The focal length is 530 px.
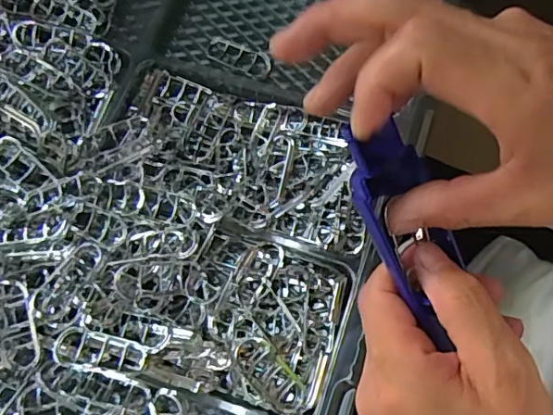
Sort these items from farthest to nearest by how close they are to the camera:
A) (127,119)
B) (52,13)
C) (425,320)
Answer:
(52,13) > (127,119) > (425,320)

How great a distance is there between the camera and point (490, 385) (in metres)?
0.21

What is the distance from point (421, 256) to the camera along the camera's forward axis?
238 millimetres

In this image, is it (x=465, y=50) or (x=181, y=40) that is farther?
(x=181, y=40)

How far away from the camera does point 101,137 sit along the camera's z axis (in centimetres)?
37.4

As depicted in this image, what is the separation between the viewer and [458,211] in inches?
8.61

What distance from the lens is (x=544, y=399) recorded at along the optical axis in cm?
20.8

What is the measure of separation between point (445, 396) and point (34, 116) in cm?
31.8

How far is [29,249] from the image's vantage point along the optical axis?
33.8 cm

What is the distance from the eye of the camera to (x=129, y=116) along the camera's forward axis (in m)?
0.38

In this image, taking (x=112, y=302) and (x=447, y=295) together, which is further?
(x=112, y=302)

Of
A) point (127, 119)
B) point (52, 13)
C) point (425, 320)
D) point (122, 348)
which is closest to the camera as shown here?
point (425, 320)

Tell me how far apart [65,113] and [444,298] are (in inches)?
11.54

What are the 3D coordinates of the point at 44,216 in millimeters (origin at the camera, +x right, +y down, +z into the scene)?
(-147, 6, 349)

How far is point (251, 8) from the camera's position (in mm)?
435

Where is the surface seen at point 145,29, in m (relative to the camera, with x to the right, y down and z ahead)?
(-0.106, -0.145, 0.439)

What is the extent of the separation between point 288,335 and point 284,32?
0.18 meters

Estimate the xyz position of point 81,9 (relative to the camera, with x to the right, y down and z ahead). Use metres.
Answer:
(-0.155, -0.157, 0.433)

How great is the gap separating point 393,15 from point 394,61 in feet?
0.08

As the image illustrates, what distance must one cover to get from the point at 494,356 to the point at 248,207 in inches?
7.45

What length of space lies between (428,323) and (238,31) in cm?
29.1

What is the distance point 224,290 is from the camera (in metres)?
0.34

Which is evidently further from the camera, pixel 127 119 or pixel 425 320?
pixel 127 119
